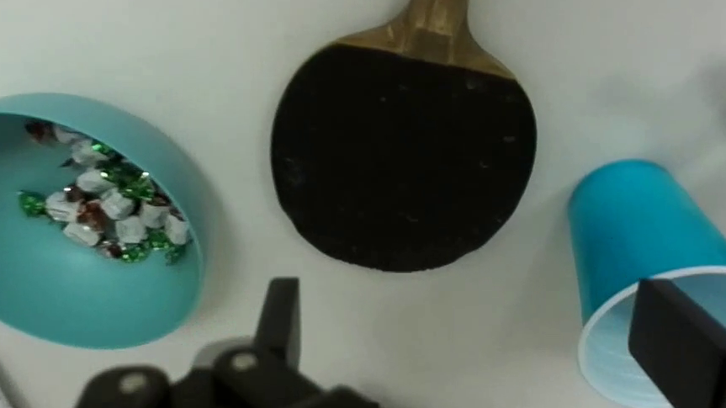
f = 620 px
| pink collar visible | N |
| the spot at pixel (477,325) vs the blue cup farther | the spot at pixel (477,325) |
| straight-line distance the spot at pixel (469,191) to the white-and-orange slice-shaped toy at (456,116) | not visible |
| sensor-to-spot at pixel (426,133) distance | 34.4 centimeters |
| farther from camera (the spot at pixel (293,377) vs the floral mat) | no floral mat visible |
